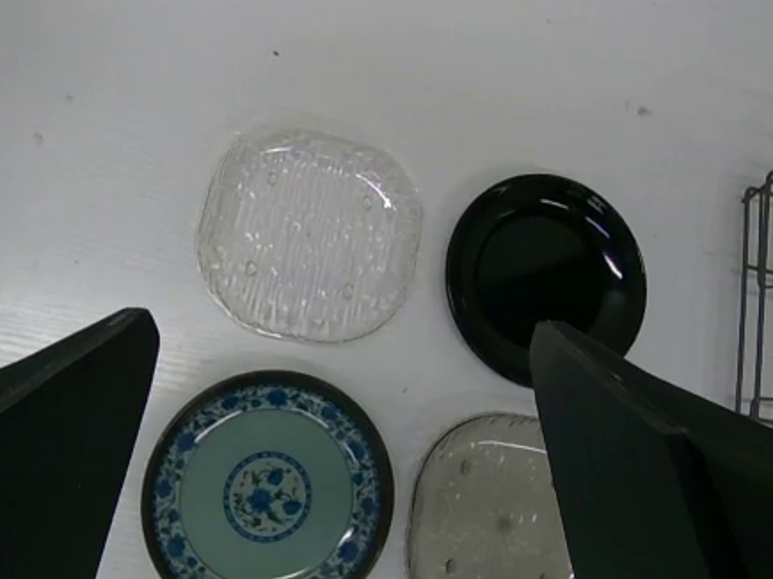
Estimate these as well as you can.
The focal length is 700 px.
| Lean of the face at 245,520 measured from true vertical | 89 degrees |
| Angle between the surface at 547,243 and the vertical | 89 degrees |
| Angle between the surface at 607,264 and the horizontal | 26 degrees |
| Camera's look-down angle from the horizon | 74 degrees |
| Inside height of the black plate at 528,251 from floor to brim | 1.2 centimetres |
